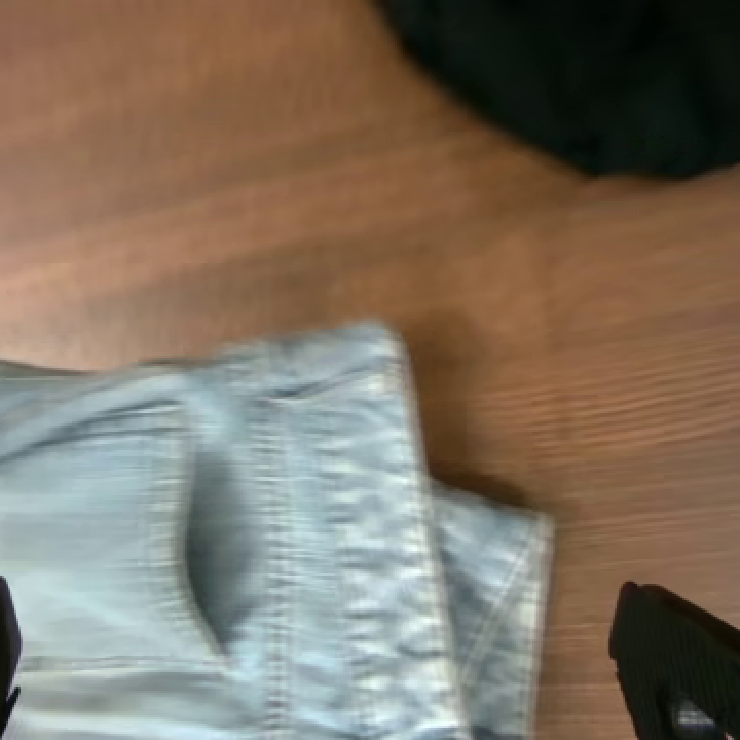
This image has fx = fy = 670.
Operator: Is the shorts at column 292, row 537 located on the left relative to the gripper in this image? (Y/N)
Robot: Y
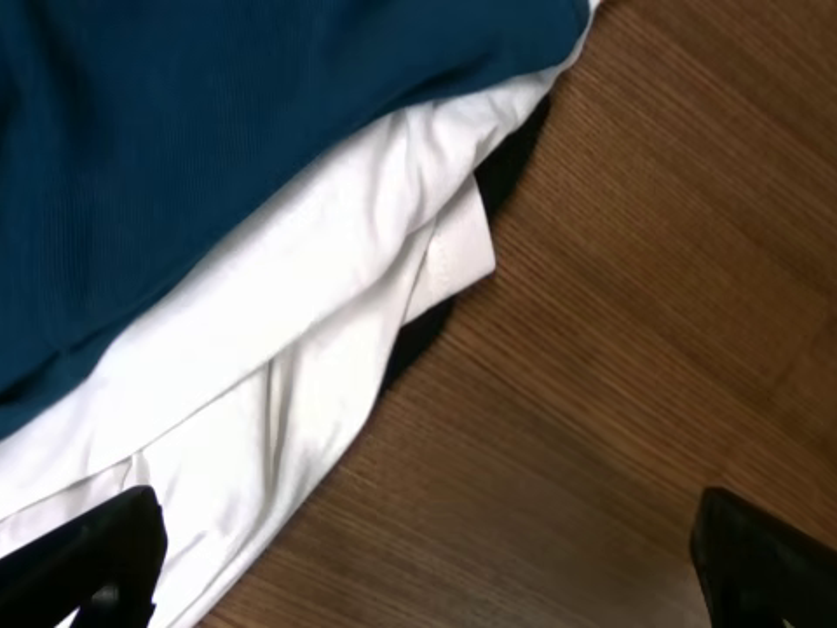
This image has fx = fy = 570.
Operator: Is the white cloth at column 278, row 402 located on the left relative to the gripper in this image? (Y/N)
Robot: Y
